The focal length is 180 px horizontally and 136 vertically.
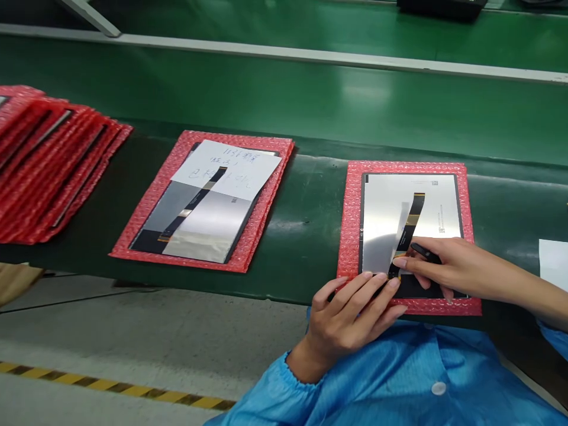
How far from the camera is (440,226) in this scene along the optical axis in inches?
7.86

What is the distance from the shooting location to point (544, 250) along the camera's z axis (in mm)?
133

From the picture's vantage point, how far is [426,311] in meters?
0.188

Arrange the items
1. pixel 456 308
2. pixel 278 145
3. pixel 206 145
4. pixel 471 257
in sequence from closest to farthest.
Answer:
pixel 471 257 → pixel 456 308 → pixel 278 145 → pixel 206 145

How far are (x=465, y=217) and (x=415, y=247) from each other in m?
0.119

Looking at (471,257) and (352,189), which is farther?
(352,189)

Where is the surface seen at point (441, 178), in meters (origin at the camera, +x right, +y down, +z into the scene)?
(0.222, -0.071, 0.214)

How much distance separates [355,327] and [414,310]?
0.269 feet

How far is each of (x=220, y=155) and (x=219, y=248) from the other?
7.94 inches

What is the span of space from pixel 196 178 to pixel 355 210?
0.879ft

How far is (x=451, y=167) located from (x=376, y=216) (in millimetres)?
164

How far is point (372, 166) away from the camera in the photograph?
27.0 centimetres

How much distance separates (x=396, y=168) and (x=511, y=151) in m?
0.222

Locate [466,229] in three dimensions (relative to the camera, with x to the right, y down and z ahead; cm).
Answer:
(24.3, 3.3, 18.5)

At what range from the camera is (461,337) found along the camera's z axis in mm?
232

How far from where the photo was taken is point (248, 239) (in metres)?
0.324

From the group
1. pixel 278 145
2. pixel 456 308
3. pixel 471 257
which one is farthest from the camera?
pixel 278 145

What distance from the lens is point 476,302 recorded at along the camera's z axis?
161 millimetres

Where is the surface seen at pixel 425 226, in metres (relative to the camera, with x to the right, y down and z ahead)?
(0.186, 0.026, 0.209)

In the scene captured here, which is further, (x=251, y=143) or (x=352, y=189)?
(x=251, y=143)

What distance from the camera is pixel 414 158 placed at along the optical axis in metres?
0.257

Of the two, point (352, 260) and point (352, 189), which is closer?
point (352, 260)

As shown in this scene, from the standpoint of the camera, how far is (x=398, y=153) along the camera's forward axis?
27.3 centimetres
